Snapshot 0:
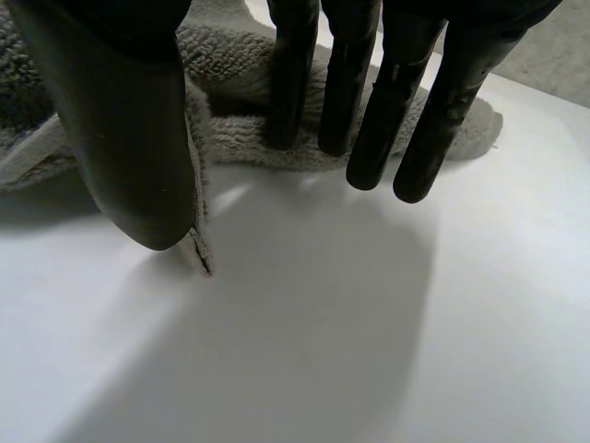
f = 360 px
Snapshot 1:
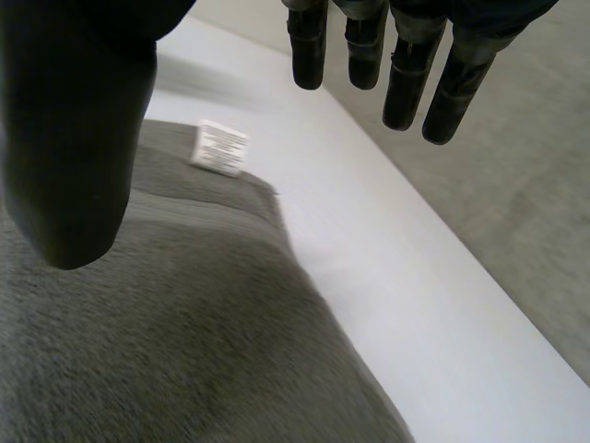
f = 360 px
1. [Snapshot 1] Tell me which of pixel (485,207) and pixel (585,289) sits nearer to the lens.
pixel (585,289)
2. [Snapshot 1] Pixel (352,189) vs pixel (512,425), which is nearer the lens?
pixel (512,425)
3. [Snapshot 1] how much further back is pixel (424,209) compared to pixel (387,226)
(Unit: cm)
11.6
